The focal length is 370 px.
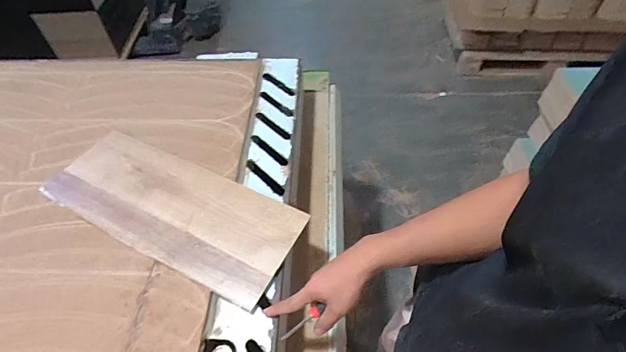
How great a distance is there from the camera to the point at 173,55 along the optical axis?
262.9cm

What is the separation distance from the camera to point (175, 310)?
1.996ft

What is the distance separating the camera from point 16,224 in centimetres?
71.8

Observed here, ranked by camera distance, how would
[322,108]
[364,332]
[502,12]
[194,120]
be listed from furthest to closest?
[502,12] → [364,332] → [322,108] → [194,120]

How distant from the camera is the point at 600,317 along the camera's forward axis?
0.205m

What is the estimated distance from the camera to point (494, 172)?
1866mm

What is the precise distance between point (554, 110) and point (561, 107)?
26 mm

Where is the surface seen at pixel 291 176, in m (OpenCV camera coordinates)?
(-0.045, 0.002, 0.801)

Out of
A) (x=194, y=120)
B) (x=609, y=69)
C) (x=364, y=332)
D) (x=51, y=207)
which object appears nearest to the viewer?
(x=609, y=69)

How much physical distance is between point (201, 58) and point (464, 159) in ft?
4.827

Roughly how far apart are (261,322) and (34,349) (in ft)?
1.147

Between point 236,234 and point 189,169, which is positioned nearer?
point 236,234

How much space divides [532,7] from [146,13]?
2304 mm

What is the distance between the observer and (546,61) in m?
2.159

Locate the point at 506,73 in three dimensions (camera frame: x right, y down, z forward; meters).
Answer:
(1.163, -0.612, 2.223)

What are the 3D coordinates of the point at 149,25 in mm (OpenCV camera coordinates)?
(-1062, -974, 2401)

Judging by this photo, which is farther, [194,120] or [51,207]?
[194,120]

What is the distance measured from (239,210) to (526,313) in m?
0.551

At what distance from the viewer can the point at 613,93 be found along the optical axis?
258mm

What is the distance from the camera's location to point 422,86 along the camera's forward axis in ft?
7.675

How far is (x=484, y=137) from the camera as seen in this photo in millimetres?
2029

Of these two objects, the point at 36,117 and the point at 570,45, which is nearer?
the point at 36,117

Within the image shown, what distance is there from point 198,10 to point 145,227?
2.192m
